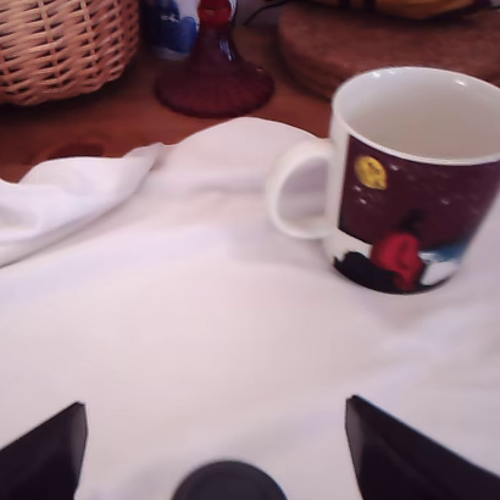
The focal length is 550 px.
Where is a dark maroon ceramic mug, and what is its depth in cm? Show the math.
Position in the image: (425, 143)
Endpoints: (337, 269), (447, 72)
Size in the image = √((447 - 337)² + (269 - 72)²) = 226 px
Actual size ≈ 10.6 cm
Depth = focal length × actual size / size in the image = 550 × 10.6 / 226 = 25.8 cm
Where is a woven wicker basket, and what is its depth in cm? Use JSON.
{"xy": [15, 50], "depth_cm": 35.2}
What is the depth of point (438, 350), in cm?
23.9
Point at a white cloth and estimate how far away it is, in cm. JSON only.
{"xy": [207, 334], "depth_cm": 24.6}
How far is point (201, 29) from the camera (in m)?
0.40
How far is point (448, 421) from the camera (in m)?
0.21
